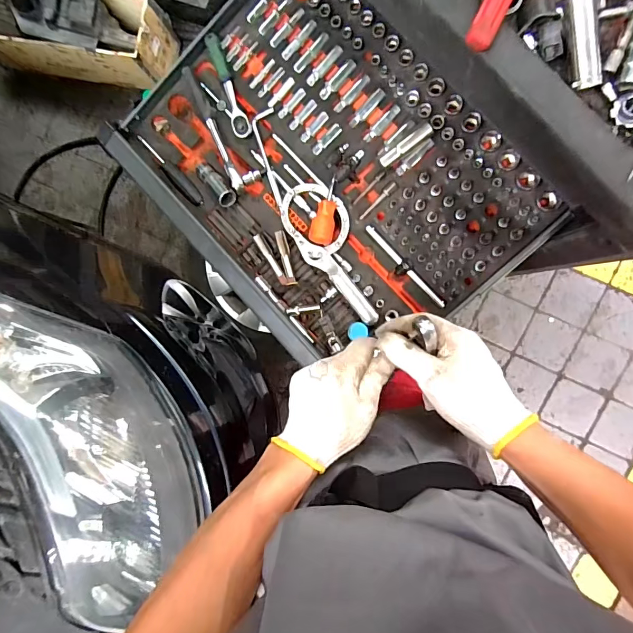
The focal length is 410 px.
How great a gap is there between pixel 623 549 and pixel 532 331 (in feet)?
3.571

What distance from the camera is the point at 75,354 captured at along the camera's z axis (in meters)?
0.598

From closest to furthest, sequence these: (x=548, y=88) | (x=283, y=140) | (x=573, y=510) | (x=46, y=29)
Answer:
1. (x=573, y=510)
2. (x=548, y=88)
3. (x=283, y=140)
4. (x=46, y=29)

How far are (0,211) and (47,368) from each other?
1.539 feet

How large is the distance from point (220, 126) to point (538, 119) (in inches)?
16.91

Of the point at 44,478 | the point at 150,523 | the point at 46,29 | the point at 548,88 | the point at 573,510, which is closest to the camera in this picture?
the point at 573,510

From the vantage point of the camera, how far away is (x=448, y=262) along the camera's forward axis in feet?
1.869

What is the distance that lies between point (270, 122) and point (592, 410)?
128.5 centimetres

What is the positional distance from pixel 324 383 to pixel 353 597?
0.620 feet

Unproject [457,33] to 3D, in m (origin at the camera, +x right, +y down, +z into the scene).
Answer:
(0.134, -0.270, 0.392)

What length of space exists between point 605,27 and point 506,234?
0.765ft

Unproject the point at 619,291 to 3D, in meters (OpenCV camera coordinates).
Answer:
(0.917, -0.076, 1.245)

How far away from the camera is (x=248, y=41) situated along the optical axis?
601 mm

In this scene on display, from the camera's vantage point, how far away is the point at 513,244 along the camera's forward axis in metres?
0.553

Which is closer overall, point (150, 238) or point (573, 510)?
point (573, 510)

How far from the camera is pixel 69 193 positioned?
1.565 m

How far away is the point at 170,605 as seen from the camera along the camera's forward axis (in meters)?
0.323

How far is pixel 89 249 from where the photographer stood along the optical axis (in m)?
1.079

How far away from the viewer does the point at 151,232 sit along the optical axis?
150.2 cm

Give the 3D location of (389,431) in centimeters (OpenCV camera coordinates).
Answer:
(8.7, 13.8, 49.0)

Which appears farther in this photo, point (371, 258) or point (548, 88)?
point (371, 258)

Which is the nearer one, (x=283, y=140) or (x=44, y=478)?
(x=44, y=478)

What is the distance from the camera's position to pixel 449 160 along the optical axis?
56.0cm
